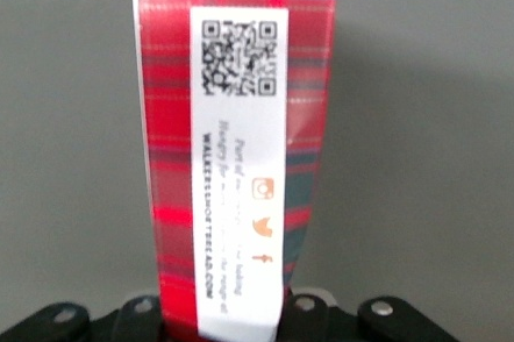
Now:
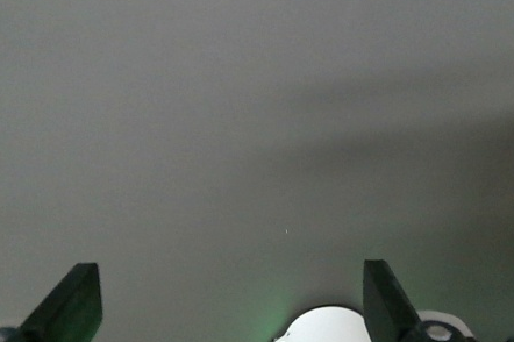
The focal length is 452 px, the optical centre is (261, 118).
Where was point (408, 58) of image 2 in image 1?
[479, 196]
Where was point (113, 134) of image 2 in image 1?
out of view
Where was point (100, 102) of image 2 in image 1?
out of view
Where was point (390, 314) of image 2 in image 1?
on the gripper
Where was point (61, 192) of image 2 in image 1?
out of view
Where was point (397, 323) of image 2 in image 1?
on the gripper
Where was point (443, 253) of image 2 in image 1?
out of view
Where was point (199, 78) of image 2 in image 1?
[96, 114]
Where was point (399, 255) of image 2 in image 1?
out of view
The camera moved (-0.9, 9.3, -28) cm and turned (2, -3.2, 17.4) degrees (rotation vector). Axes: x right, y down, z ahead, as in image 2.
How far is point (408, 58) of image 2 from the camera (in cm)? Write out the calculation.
Same point in image 1: (479, 196)
Lens distortion: small
With the camera's turn undone = (479, 196) rotated by (-2, 3.2, -17.4) degrees = (528, 139)
Shift in x = 528 - 408 = 120 px
Pixels from centre = 528 - 261 = 267 px
Depth = (focal length * move right - pixels from centre * move ahead) / shift = (452 * (-0.9) - 267 * (-28)) / 120 = (-406.8 - (-7476)) / 120 = 7069.2 / 120 = 58.9 cm
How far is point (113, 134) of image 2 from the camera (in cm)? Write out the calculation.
Same point in image 1: out of view, so can't triangulate
Estimated depth ~ 62.4 cm
